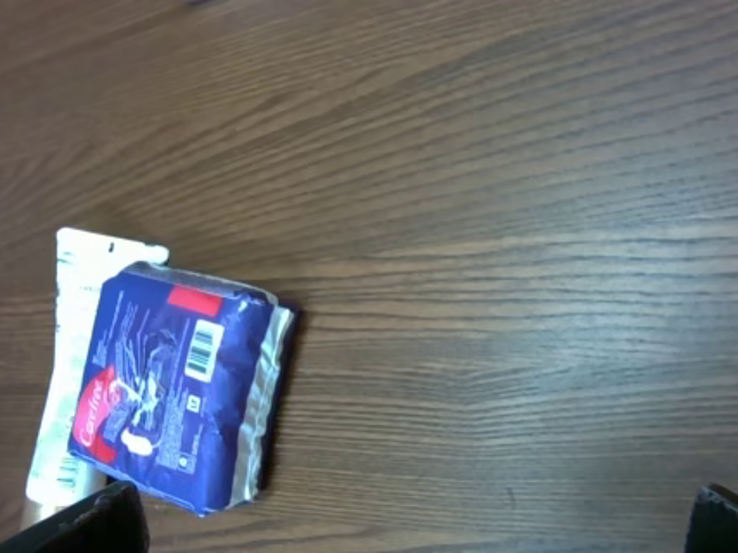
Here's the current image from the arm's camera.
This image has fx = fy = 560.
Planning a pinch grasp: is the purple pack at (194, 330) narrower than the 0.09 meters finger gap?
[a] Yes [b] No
b
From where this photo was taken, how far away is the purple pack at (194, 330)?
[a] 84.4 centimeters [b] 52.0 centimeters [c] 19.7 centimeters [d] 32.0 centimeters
d
